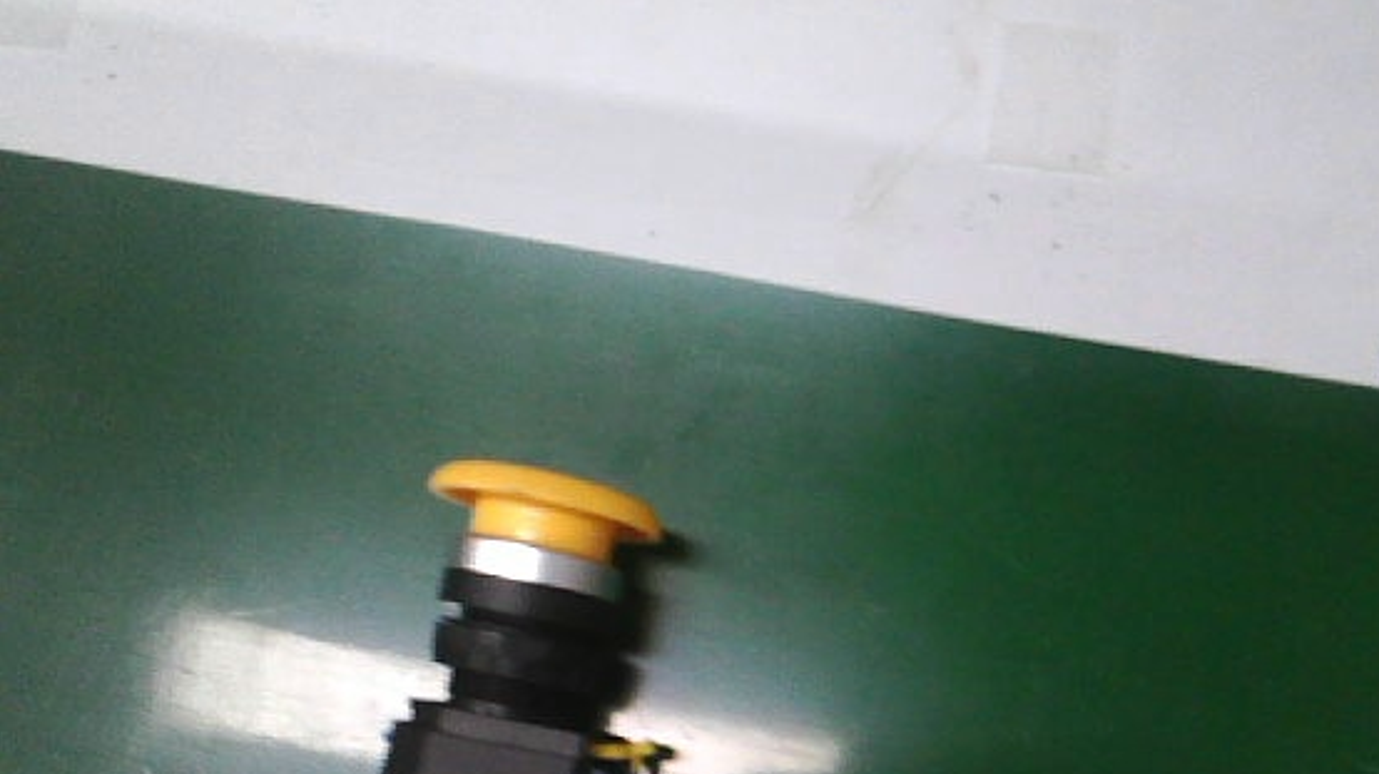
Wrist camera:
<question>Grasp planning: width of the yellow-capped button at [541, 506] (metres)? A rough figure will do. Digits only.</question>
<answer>0.01</answer>
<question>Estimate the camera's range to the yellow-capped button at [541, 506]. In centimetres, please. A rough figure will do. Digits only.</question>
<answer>19</answer>
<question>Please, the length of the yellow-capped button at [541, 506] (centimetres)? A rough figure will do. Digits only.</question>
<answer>4</answer>
